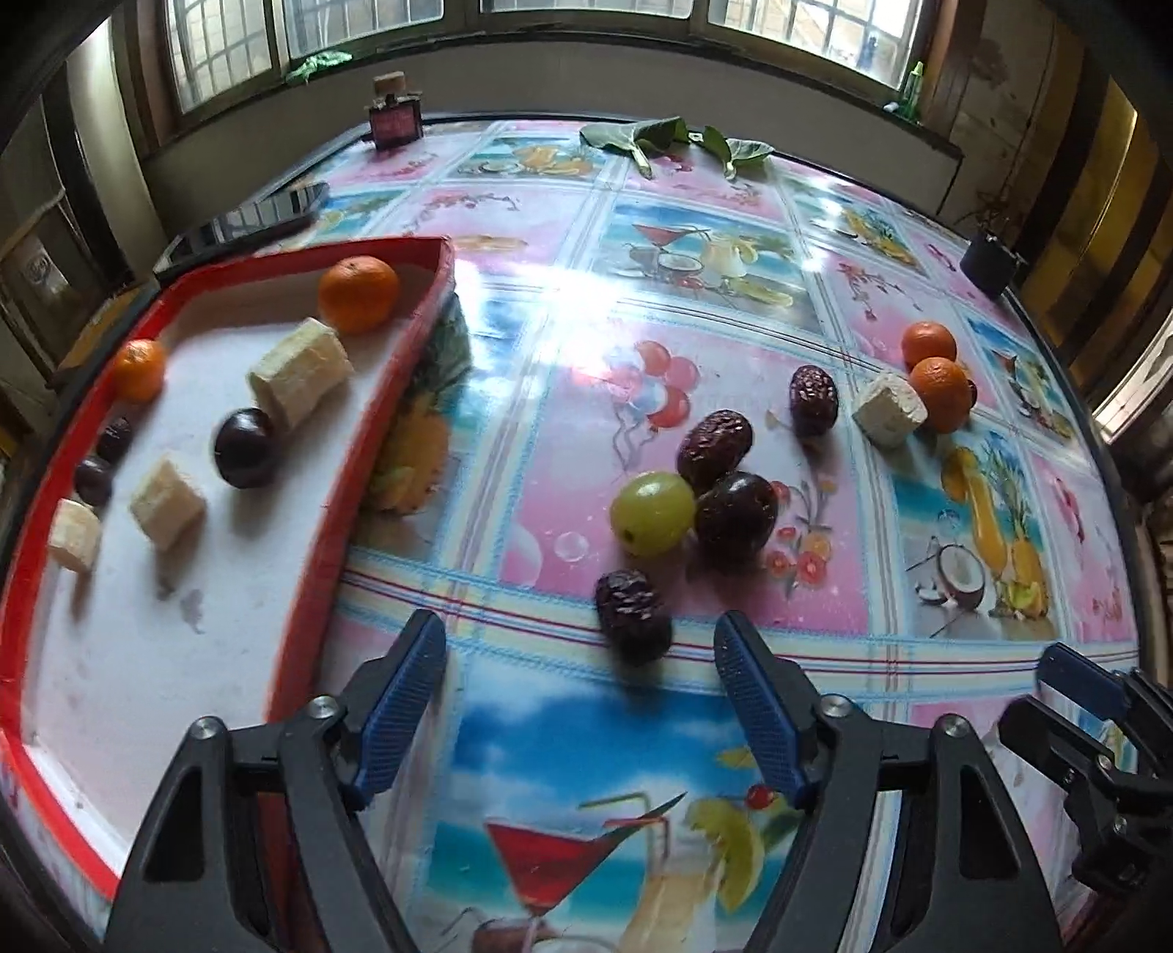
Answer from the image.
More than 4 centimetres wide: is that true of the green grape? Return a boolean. false
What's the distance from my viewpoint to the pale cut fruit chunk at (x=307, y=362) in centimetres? 13.8
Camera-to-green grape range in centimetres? 12.3
